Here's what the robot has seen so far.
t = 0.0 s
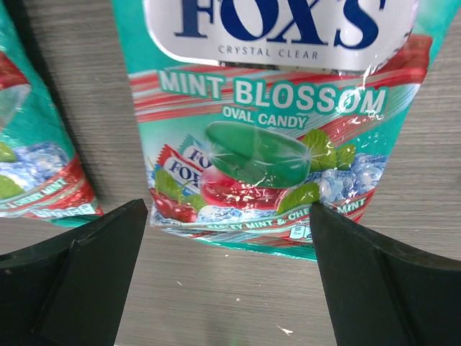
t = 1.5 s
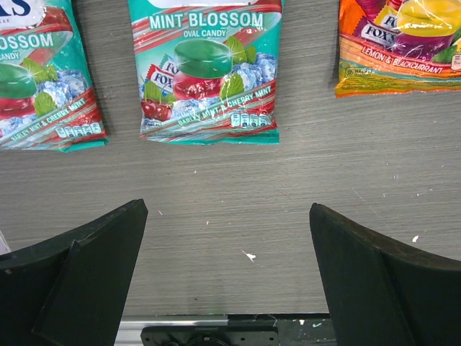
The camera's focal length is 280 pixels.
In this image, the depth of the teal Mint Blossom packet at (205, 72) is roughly 23.9 centimeters.
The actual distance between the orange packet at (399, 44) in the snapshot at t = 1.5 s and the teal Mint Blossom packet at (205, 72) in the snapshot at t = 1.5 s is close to 15.8 centimeters.
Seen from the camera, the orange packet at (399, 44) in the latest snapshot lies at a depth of 22.4 centimeters.
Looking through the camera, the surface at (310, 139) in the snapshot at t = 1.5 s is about 28.4 centimeters away.
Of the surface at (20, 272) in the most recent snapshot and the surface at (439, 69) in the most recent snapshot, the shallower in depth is the surface at (20, 272) in the most recent snapshot.
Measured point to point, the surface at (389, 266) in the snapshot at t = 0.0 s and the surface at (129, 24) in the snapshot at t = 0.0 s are 12.8 centimeters apart.
